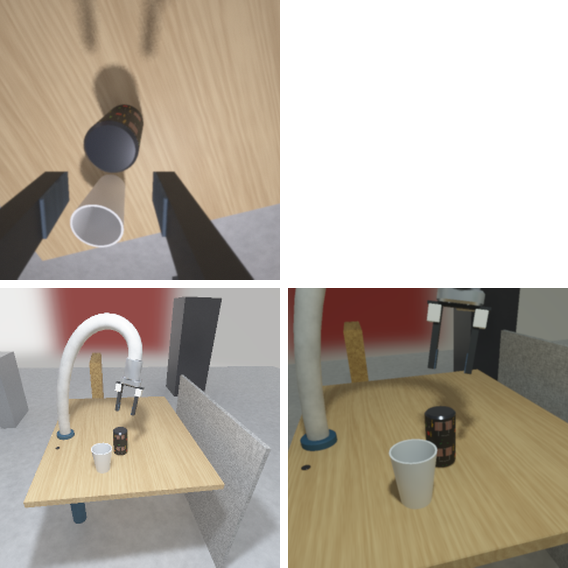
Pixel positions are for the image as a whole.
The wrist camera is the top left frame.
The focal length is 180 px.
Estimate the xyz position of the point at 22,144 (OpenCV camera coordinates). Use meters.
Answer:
(-0.231, 0.009, 0.350)

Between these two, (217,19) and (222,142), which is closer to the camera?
(217,19)

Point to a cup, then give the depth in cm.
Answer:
[98, 219], 32.6 cm

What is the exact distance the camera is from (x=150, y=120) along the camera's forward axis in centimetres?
31.6

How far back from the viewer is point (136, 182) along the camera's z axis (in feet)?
1.186

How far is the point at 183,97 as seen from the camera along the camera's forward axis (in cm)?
30.0

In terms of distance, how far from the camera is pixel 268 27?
26.0 cm

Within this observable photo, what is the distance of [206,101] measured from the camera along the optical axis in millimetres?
300

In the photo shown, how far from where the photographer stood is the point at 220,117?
0.307m

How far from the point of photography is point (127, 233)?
1.345 feet

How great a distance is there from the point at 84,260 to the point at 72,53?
160.9 cm

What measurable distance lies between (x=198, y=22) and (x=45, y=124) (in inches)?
11.95

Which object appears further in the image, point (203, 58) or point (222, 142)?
point (222, 142)

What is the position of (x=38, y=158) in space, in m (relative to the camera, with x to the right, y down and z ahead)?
(-0.205, 0.036, 0.358)

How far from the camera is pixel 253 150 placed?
12.71 inches

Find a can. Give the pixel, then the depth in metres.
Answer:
[114, 139], 0.202 metres

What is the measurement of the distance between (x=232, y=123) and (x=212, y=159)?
0.235ft

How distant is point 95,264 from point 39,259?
0.465 meters
